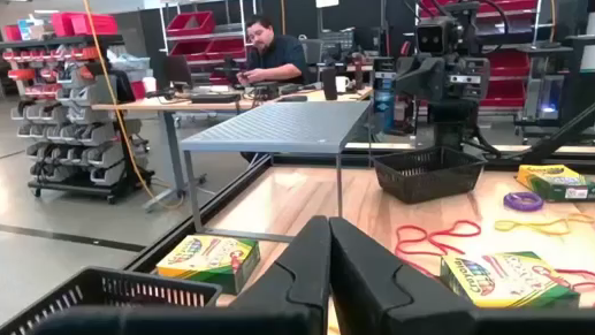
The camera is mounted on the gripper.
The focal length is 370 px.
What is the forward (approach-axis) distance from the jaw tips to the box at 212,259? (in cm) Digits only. 26.1
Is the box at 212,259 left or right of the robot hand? left
